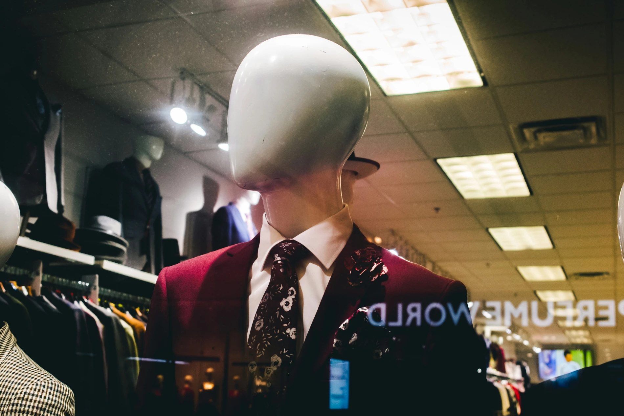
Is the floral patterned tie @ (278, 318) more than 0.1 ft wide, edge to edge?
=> yes
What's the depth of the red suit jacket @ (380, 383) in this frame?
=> 5 ft
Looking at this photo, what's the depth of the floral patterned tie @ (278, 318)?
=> 5 ft
